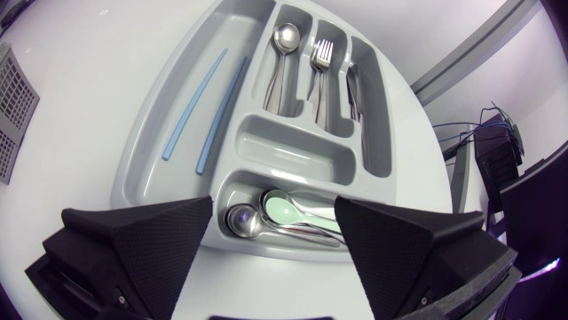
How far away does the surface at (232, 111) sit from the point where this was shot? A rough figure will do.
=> 18 centimetres.
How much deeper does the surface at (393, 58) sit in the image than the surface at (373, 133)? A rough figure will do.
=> Estimated 33 centimetres.
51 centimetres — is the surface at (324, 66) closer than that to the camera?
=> Yes.
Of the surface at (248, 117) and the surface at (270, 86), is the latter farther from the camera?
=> Yes.
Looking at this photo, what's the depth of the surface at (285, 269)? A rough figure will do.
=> Maybe 18 centimetres.
